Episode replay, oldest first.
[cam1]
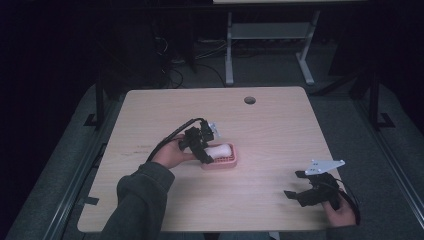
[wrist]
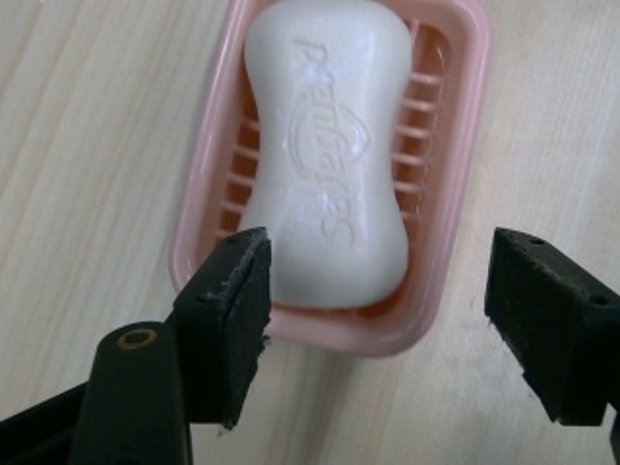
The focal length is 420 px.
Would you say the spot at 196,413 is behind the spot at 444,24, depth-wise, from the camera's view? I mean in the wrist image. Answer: No.
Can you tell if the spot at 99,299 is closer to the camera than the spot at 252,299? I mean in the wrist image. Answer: No.
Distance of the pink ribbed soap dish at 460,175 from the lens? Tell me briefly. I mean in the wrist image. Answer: The pink ribbed soap dish at 460,175 sits 0.128 meters from the camera.
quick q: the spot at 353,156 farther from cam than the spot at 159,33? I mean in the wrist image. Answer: No.
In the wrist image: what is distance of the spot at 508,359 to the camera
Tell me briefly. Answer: The camera is separated from the spot at 508,359 by 0.155 meters.
